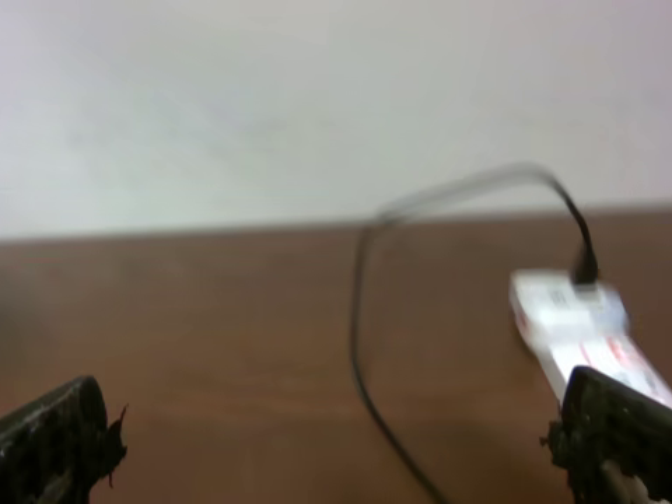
Estimate the real-world distance between the spot at pixel x=300, y=476 and the spot at pixel x=357, y=377.
A. 19.3cm
B. 9.2cm
C. 4.4cm
D. 2.1cm
B
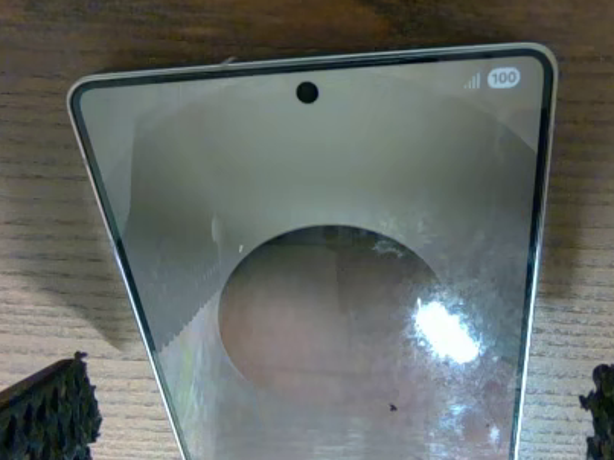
Estimate the real-world distance between the spot at pixel x=165, y=258 and the spot at pixel x=550, y=150.
A. 7.8cm
B. 15.8cm
C. 1.9cm
D. 3.9cm
A
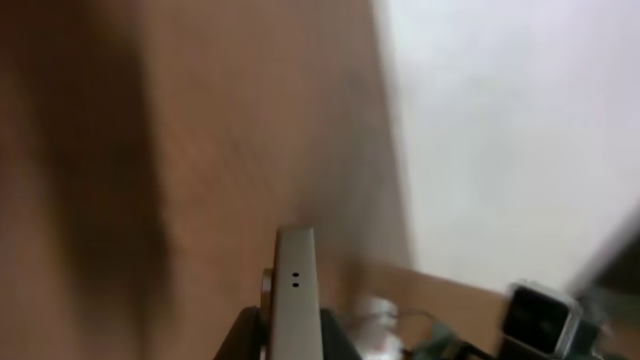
Estimate the real-world distance between the spot at pixel x=410, y=19 and the spot at pixel x=573, y=359.
A. 18.2cm
B. 75.1cm
C. 37.0cm
C
